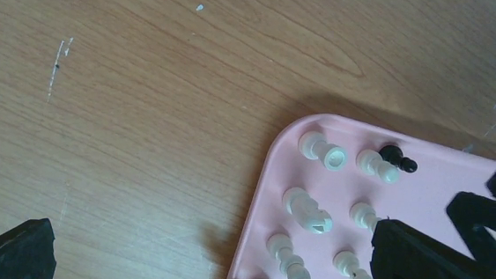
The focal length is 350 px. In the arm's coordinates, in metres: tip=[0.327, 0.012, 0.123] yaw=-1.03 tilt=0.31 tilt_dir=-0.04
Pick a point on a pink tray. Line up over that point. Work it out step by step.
Pink tray: at (417, 201)
Spot straight below the gripper: (180, 143)
Error right in the picture ≈ 0.161 m
Error up in the picture ≈ -0.047 m
Picture right, in the arm's axes = (cos(yaw), sin(yaw)) = (cos(-1.03), sin(-1.03)) = (0.515, -0.857)
Picture up, in the arm's axes = (-sin(yaw), cos(yaw)) = (0.857, 0.515)
Move = error right × picture right + error up × picture up = 0.161 × (0.515, -0.857) + (-0.047) × (0.857, 0.515) = (0.043, -0.162) m
New position = tip + move = (0.327, 0.012) + (0.043, -0.162) = (0.370, -0.150) m
Distance to move = √(0.043² + (-0.162)²) = 0.168 m
Lined up before the move (within 0.02 m)? 0.168 ≥ 0.02, so no
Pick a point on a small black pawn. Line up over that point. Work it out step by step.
Small black pawn: at (391, 154)
Spot straight below the gripper: (180, 143)
Error right in the picture ≈ 0.131 m
Error up in the picture ≈ -0.010 m
Picture right, in the arm's axes = (cos(yaw), sin(yaw)) = (cos(-1.03), sin(-1.03)) = (0.515, -0.857)
Picture up, in the arm's axes = (-sin(yaw), cos(yaw)) = (0.857, 0.515)
Move = error right × picture right + error up × picture up = 0.131 × (0.515, -0.857) + (-0.010) × (0.857, 0.515) = (0.059, -0.117) m
New position = tip + move = (0.327, 0.012) + (0.059, -0.117) = (0.386, -0.105) m
Distance to move = √(0.059² + (-0.117)²) = 0.131 m
Lined up before the move (within 0.02 m)? 0.131 ≥ 0.02, so no
